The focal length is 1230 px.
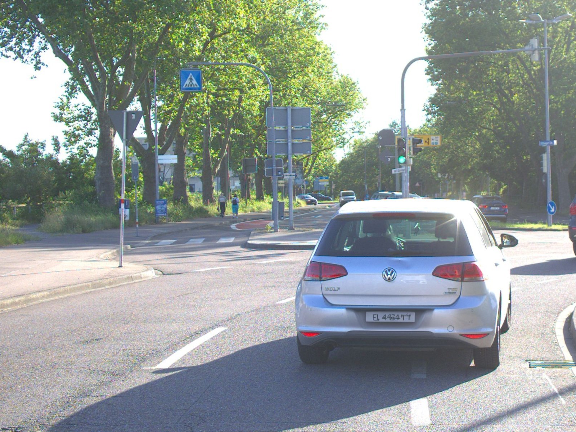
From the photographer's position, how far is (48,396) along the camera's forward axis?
941 centimetres

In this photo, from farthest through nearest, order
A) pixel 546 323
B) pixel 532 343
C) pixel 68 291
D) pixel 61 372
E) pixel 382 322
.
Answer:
pixel 68 291, pixel 546 323, pixel 532 343, pixel 61 372, pixel 382 322

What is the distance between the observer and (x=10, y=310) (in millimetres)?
17228

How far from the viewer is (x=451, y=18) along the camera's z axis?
253 ft

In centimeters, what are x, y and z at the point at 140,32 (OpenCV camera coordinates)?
(-623, -772, 5218)

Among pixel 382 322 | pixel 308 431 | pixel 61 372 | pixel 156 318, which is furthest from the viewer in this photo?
pixel 156 318

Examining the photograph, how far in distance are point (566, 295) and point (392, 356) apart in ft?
27.9

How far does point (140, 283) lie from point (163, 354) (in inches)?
418

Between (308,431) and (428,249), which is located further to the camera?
(428,249)

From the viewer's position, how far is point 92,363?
11.2 metres

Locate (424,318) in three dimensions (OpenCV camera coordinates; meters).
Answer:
(1.07, 0.80, 9.67)

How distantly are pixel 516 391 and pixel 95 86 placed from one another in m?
52.2

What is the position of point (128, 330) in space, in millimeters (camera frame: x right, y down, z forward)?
(-1793, 1281, 13893)

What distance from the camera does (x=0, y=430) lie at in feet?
26.3

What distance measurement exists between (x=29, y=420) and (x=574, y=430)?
364cm

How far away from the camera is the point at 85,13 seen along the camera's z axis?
1995 inches

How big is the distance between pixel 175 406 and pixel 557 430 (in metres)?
2.71

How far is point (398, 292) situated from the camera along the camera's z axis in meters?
9.72

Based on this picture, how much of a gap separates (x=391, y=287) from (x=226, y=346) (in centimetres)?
300

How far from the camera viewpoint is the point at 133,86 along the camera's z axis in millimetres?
61196

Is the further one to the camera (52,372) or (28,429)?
(52,372)

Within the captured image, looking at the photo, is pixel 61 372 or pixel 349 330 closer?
pixel 349 330

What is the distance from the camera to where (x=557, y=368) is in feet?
35.8
